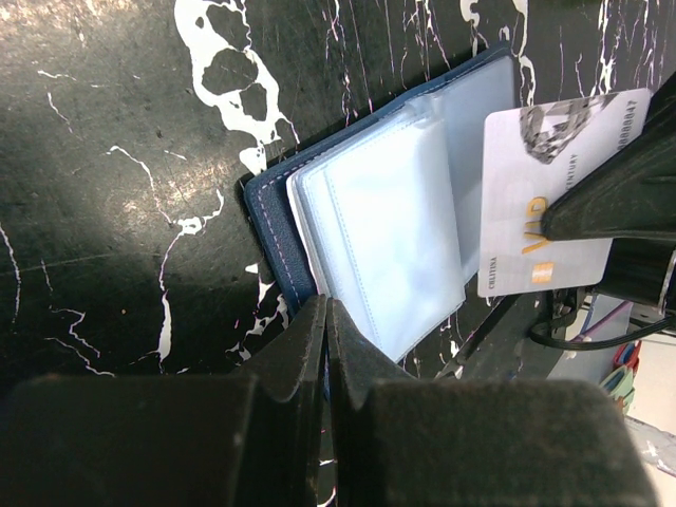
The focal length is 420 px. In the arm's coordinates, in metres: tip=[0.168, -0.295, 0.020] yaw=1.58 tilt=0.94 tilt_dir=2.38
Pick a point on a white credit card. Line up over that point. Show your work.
White credit card: at (541, 148)
Where the gripper would land: (312, 302)
Offset right in the image ≈ 0.066 m
Offset up in the image ≈ 0.056 m
Image right, in the arm's axes = (cos(yaw), sin(yaw)) = (cos(1.58), sin(1.58)) = (-0.009, 1.000)
Image up, in the arm's axes = (-sin(yaw), cos(yaw)) = (-1.000, -0.009)
Move = offset right × image right + offset up × image up = 0.066 × (-0.009, 1.000) + 0.056 × (-1.000, -0.009) = (-0.057, 0.065) m
Target = tip + move = (0.168, -0.295) + (-0.057, 0.065) = (0.111, -0.230) m
Distance to move = √((-0.057)² + 0.065²) = 0.086 m
Lined up before moving (within 0.02 m)? 0.086 ≥ 0.02, so no
